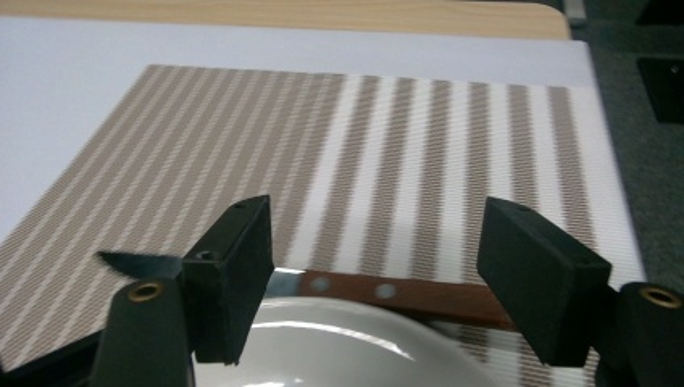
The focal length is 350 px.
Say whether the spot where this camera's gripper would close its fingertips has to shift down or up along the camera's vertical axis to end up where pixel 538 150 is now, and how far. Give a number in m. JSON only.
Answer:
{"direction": "up", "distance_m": 0.032}

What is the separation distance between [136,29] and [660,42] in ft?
5.571

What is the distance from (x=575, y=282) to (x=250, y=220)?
0.069 meters

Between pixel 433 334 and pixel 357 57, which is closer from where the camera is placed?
pixel 433 334

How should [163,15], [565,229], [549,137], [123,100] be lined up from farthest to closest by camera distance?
[163,15] > [123,100] > [549,137] > [565,229]

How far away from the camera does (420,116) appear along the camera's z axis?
0.207m

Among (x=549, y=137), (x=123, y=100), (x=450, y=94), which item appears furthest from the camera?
(x=123, y=100)

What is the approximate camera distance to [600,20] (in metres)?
1.368

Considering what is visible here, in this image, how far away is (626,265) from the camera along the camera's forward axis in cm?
15.0

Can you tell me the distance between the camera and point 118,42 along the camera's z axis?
0.279 m

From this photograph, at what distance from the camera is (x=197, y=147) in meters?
0.209

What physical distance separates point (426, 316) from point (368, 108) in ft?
0.420

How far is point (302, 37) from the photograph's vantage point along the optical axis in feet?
0.856

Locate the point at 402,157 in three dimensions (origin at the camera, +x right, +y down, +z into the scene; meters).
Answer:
(0.034, -0.020, 0.192)

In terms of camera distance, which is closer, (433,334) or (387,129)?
(433,334)

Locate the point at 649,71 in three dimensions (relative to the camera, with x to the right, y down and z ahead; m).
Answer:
(1.033, -0.411, 1.163)

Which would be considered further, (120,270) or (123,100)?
(123,100)

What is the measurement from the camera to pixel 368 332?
0.128m

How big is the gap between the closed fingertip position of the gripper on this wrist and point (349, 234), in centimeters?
5.8

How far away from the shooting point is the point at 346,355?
0.427 ft

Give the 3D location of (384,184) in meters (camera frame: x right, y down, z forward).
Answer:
(0.023, -0.005, 0.183)

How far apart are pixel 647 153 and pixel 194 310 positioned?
131.4cm

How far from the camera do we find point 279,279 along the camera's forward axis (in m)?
0.149

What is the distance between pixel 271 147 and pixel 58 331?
132 millimetres

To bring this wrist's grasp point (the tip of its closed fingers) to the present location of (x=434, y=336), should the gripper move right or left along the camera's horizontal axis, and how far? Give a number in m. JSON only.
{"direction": "right", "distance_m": 0.023}

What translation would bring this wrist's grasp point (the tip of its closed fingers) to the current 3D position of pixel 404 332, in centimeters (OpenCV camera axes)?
(1.4, 4.1, 1.2)

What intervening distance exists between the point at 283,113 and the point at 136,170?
3.63 inches
